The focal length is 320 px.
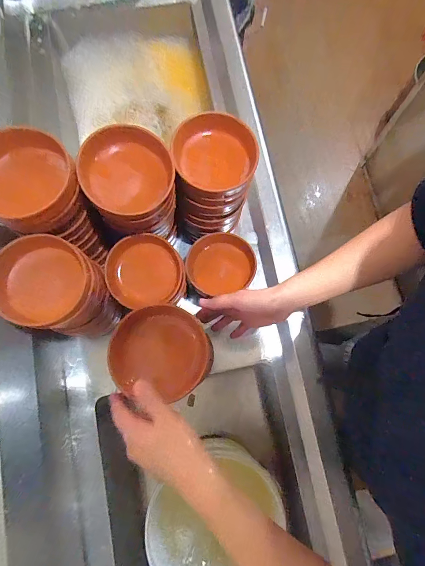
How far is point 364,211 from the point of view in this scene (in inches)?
56.85

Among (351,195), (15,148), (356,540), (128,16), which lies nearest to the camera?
(15,148)

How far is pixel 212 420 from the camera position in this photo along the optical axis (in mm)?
851

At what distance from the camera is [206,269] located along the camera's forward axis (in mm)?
573

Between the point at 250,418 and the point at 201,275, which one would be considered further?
the point at 250,418

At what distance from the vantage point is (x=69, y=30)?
826 millimetres

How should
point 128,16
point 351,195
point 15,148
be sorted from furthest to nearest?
point 351,195 → point 128,16 → point 15,148

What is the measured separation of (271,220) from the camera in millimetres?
646

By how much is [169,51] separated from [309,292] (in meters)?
0.812

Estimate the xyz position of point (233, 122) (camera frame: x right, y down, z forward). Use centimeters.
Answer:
(3.0, -21.9, 45.7)

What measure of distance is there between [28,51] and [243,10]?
3.380ft

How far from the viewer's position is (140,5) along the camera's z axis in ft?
2.712

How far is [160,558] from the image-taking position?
55.8 cm

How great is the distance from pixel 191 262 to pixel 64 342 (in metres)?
0.278

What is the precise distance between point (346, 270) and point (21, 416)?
55.9 centimetres

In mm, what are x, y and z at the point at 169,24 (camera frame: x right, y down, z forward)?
(-106, -647, 853)

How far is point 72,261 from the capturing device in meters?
0.433

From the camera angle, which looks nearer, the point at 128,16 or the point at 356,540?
the point at 356,540

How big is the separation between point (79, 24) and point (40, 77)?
0.579 feet

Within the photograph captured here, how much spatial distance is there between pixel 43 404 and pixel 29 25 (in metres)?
0.834

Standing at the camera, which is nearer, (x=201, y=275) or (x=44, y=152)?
(x=44, y=152)

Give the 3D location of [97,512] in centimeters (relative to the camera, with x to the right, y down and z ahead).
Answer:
(-19.8, 40.2, 55.4)

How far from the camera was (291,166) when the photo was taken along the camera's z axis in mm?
1585
